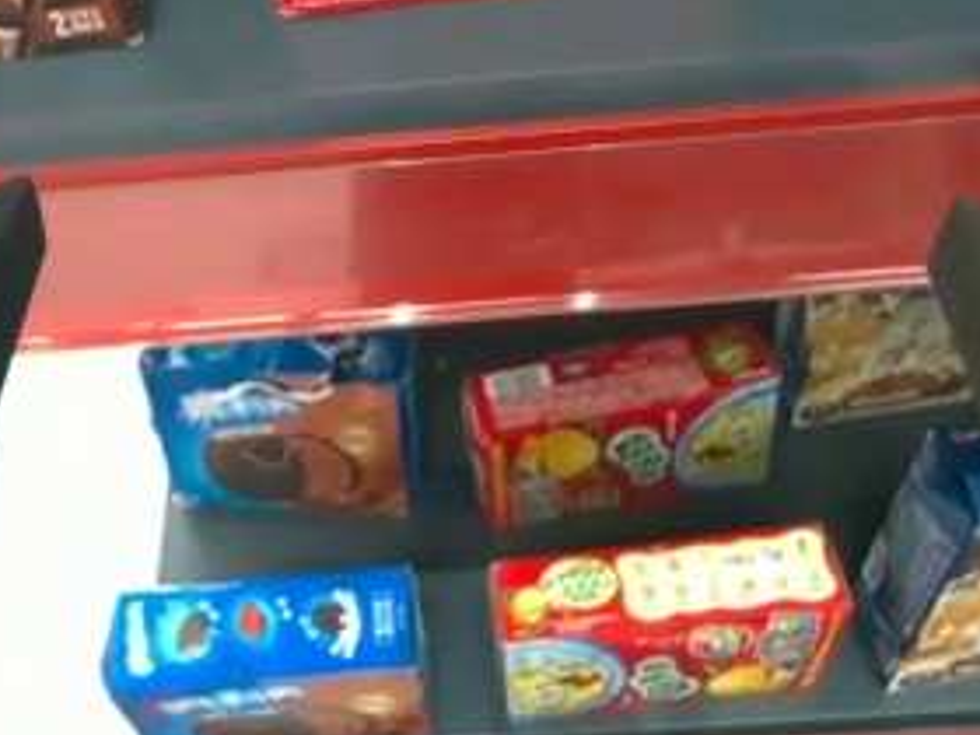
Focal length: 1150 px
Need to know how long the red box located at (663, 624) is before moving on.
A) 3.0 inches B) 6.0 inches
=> B)
